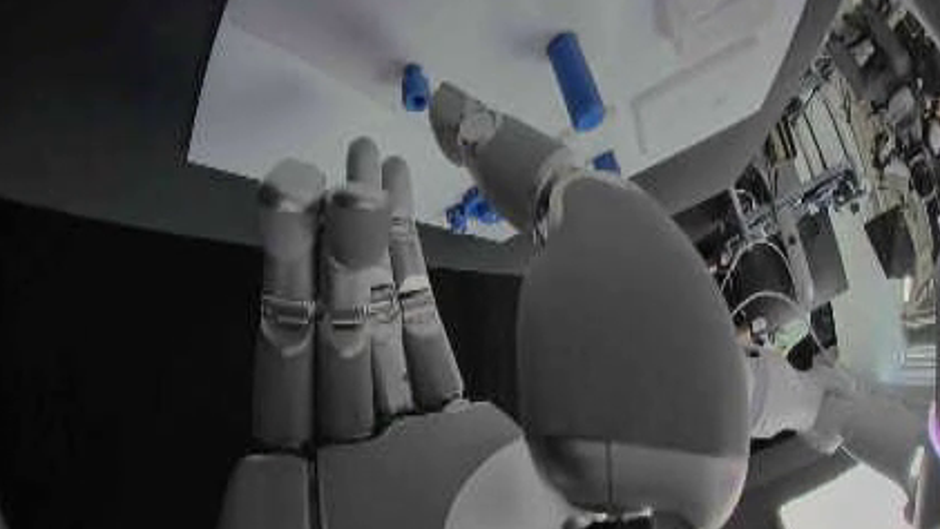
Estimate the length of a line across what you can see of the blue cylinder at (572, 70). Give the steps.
Real size ≈ 4.1 cm
Edge pixels: (560, 34), (592, 129)
Size in the image = √((592 - 560)² + (129 - 34)²) = 100 px
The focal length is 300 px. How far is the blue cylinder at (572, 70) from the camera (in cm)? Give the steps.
Distance from the camera = focal length × real size / size in the image = 300 × 4.1 / 100 = 12.3 cm
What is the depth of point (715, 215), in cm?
112.6
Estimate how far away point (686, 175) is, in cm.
39.5
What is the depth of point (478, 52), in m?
0.140
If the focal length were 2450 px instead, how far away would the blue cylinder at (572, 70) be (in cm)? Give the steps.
Distance from the camera = focal length × real size / size in the image = 2450 × 4.1 / 100 = 100.5 cm
